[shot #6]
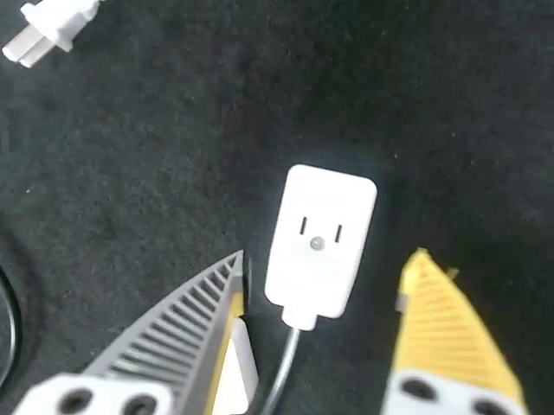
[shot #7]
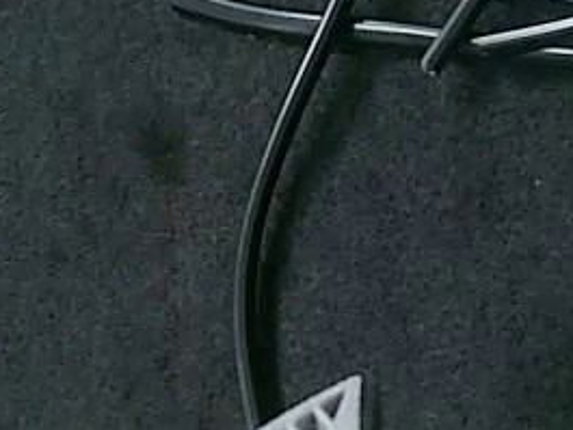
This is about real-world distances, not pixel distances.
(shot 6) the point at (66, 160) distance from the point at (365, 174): 4.9 inches
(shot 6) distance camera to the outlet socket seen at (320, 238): 5.1 inches
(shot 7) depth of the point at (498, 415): 6.3 inches
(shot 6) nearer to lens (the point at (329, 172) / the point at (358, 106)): the point at (329, 172)
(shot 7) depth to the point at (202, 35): 7.9 inches
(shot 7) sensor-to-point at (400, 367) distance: 6.6 inches
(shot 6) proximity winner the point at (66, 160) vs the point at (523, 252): the point at (523, 252)
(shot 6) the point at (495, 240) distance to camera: 5.8 inches
